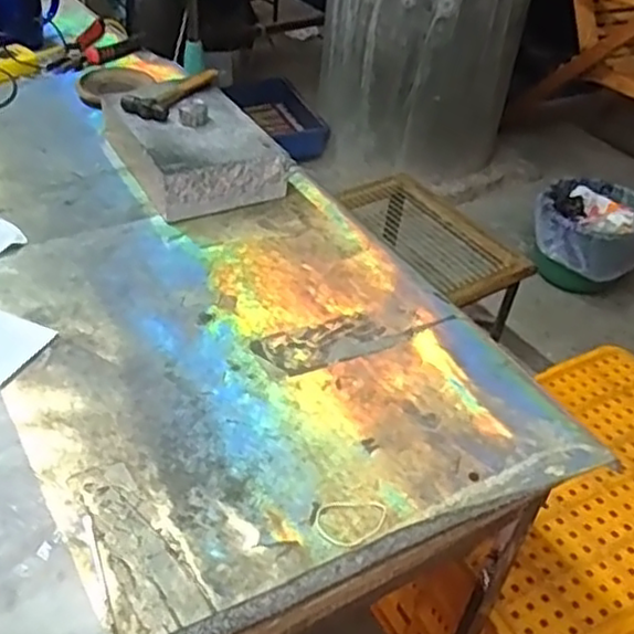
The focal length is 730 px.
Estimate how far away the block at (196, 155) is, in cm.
90.7
